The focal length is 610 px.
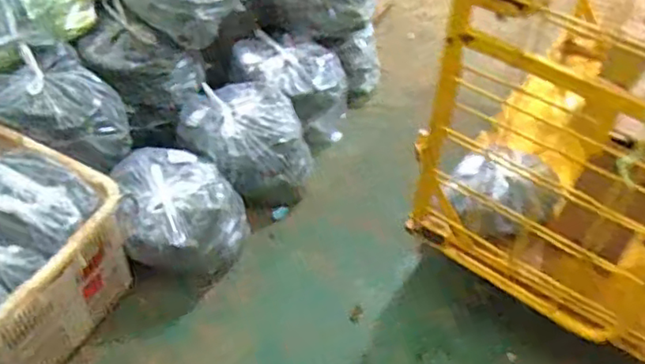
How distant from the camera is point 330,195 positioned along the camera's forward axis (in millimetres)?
1716

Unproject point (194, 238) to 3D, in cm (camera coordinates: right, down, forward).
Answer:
(-31.0, 13.6, 147.9)

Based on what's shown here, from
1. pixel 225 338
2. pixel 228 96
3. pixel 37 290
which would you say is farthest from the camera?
pixel 228 96

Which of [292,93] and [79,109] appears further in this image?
[292,93]

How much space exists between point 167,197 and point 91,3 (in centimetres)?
61.6

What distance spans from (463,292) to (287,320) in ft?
1.476

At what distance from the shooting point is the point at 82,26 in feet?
5.439

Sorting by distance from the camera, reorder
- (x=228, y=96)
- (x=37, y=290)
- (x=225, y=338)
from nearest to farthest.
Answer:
(x=37, y=290), (x=225, y=338), (x=228, y=96)

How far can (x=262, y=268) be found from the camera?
1556 millimetres

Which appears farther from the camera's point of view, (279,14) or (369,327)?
(279,14)

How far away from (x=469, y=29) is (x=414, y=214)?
0.518 m

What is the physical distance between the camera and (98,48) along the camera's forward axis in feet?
5.714

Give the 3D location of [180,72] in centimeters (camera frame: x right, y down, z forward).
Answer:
(-39.7, -30.7, 171.7)

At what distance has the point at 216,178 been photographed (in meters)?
1.584

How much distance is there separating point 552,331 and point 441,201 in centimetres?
45.7

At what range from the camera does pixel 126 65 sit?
1670mm

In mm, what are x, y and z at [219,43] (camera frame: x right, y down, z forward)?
(-298, -399, 1773)

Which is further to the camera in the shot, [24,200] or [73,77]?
[73,77]

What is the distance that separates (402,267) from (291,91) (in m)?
0.595

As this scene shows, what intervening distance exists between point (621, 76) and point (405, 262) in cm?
69.7

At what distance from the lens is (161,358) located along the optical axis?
4.757ft

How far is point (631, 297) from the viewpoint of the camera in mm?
1275

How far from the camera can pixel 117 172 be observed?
5.041 feet
